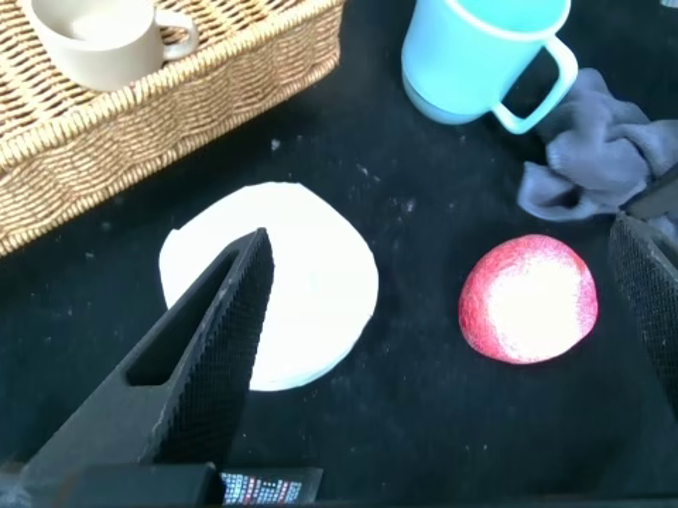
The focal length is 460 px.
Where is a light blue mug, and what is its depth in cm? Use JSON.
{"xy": [476, 40], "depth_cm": 22.9}
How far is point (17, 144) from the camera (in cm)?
18.0
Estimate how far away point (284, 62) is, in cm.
25.6
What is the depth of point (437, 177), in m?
0.295
